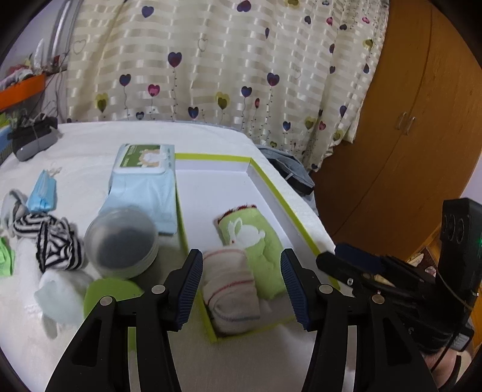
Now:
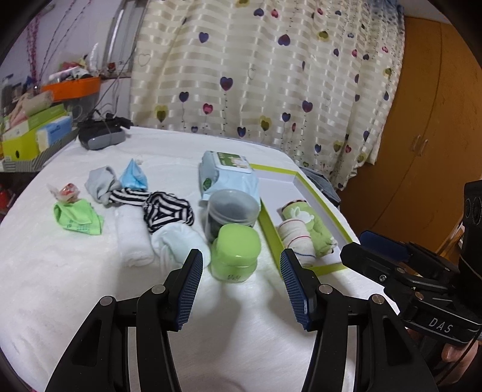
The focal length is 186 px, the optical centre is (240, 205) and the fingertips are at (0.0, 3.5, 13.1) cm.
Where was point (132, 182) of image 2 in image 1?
[37, 203]
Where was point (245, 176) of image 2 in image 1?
[152, 179]
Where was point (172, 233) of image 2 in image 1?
[45, 290]
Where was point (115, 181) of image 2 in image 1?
[19, 207]
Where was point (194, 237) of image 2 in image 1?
[65, 295]
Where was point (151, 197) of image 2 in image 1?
[42, 227]
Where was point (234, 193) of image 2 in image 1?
[118, 215]
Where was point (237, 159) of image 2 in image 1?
[152, 152]
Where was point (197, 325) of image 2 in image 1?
out of view
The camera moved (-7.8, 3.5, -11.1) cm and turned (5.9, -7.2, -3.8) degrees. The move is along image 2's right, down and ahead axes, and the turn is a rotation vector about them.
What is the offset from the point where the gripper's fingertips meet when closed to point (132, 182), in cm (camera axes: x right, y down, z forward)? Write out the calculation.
Same point in image 1: (37, 203)
Lens distortion: too large to triangulate
Depth: about 28.5 cm
Right of the camera: about -18.9 cm
Down from the camera: about -4.0 cm
Offset = (right, down, depth) - fingertips = (-18.9, -4.0, 28.5) - (0.0, 3.5, 13.1) = (-18.9, -7.5, 15.4) cm
Between the fingers? no
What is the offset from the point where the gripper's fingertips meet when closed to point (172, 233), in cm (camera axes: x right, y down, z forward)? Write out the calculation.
Same point in image 1: (45, 290)
Lens distortion: too large to triangulate
Depth: about 19.7 cm
Right of the camera: about -7.7 cm
Down from the camera: about 3.2 cm
Offset = (right, down, depth) - fingertips = (-7.7, 3.2, 19.7) - (0.0, 3.5, 13.1) = (-7.7, -0.3, 6.6) cm
Between the fingers? no
